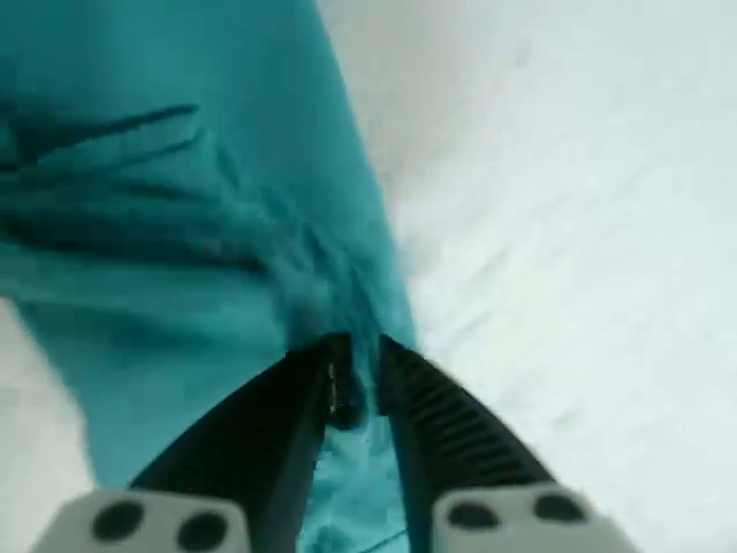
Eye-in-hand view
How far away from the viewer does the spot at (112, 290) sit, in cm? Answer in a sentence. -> Along the camera's viewing axis, the spot at (112, 290) is 14.5 cm out.
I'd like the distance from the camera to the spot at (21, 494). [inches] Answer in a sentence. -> The spot at (21, 494) sits 6.7 in from the camera.
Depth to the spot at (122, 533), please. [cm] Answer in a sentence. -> The spot at (122, 533) appears at a camera distance of 6.8 cm.
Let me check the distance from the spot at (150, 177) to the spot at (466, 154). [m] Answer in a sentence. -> Taking depth into account, the spot at (150, 177) and the spot at (466, 154) are 0.091 m apart.
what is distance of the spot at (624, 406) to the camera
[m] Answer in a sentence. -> The distance between the lens and the spot at (624, 406) is 0.189 m.
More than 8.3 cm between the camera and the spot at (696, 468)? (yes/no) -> yes
